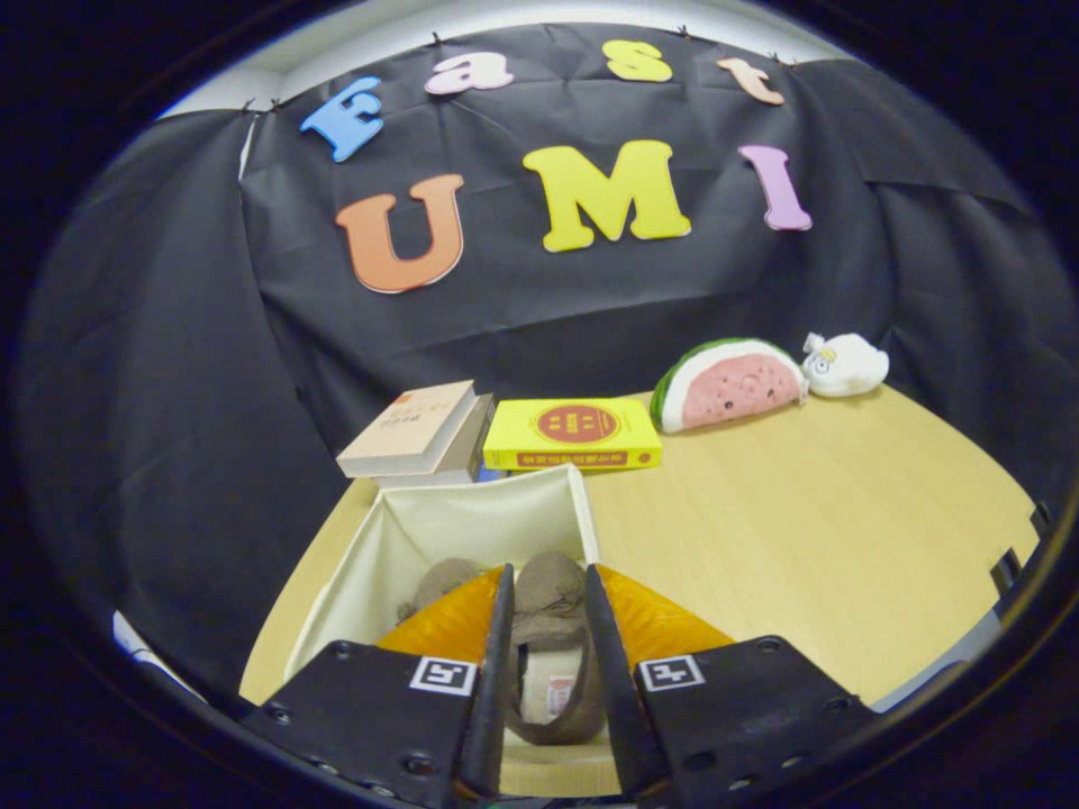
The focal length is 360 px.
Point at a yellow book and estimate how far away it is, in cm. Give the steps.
Pixel: (572, 434)
Opposite edges: (488, 434), (656, 434)
Size in pixels = 656 - 488 = 168 px
True size ≈ 25.2 cm
Distance from the camera = focal length × true size / size in pixels = 360 × 25.2 / 168 = 54.0 cm
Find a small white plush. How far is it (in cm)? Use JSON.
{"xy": [845, 363], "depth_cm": 52.1}
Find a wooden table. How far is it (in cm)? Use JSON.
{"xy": [840, 539], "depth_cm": 28.2}
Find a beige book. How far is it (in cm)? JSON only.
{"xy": [413, 433], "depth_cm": 50.5}
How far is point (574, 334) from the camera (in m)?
0.815
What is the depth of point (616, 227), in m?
0.714
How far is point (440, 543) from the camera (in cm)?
32.3
